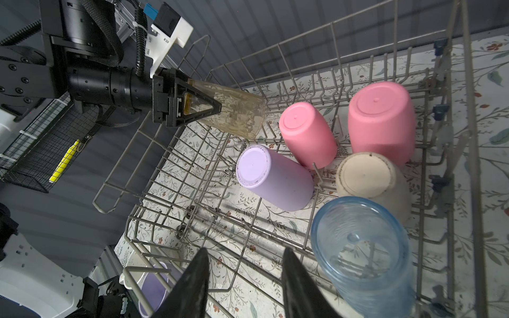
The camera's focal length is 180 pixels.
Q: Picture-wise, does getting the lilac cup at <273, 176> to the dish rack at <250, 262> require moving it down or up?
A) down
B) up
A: A
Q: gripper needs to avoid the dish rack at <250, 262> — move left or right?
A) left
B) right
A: A
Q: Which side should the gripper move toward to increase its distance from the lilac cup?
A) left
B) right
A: A
